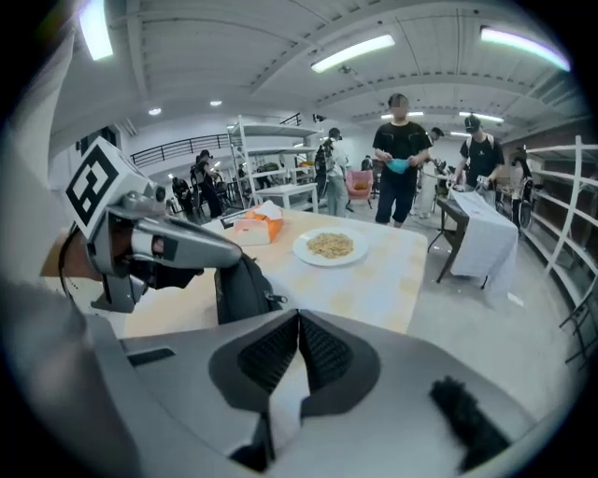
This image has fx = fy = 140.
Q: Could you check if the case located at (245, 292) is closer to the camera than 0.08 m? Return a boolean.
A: False
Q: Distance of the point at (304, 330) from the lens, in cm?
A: About 9.6 cm from the camera.
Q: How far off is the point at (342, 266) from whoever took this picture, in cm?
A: 23.2 cm.
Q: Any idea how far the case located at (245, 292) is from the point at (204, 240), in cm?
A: It's about 6.2 cm.
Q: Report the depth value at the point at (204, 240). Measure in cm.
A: Its depth is about 11.3 cm.
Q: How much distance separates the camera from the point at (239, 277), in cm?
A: The point at (239, 277) sits about 13.4 cm away.
